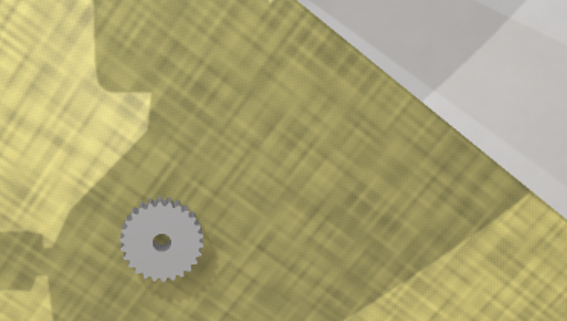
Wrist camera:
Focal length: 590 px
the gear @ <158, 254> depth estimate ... 0.306 metres.
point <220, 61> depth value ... 0.310 metres.
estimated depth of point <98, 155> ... 0.304 metres.
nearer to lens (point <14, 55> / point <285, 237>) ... Point <14, 55>.
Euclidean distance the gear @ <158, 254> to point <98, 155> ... 0.063 metres.
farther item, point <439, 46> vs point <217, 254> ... Point <439, 46>.
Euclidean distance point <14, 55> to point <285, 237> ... 0.175 metres.
